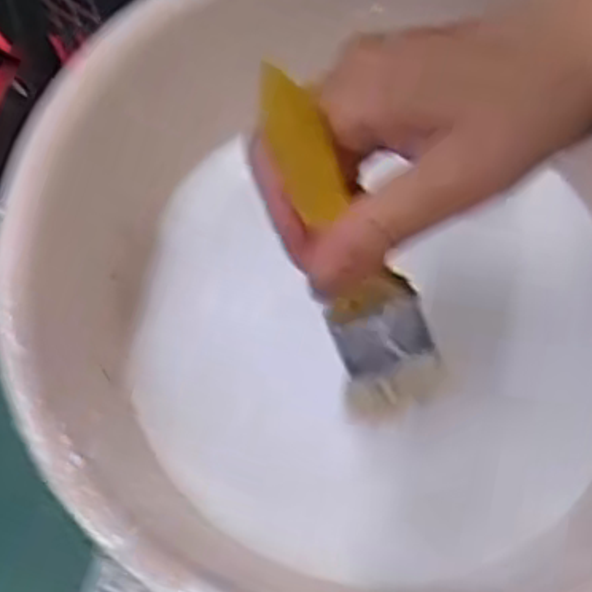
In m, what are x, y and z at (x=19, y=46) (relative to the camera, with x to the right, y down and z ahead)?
(-0.140, -0.127, 0.517)

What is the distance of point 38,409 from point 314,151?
0.474ft

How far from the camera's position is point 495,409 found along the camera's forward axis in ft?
1.561

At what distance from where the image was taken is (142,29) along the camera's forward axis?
0.431 meters

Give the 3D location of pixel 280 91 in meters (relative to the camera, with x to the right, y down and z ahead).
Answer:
(-0.005, -0.063, 0.313)

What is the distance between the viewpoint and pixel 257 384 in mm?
476

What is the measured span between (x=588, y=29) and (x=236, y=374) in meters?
0.229

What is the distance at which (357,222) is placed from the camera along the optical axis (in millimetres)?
335

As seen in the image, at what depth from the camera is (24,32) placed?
0.520 m

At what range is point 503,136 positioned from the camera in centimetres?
32.6

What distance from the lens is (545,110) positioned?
1.094ft

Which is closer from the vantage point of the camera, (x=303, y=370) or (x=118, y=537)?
(x=118, y=537)

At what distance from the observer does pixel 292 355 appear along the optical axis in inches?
18.84

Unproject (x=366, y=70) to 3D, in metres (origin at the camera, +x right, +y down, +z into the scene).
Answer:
(0.023, -0.074, 0.330)

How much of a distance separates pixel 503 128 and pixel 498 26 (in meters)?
0.038

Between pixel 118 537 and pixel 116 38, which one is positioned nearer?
pixel 118 537

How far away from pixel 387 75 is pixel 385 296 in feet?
0.272

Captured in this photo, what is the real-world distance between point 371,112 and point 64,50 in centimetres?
25.3

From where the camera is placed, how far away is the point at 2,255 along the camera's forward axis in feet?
1.298

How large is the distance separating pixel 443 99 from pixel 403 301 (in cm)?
8.1
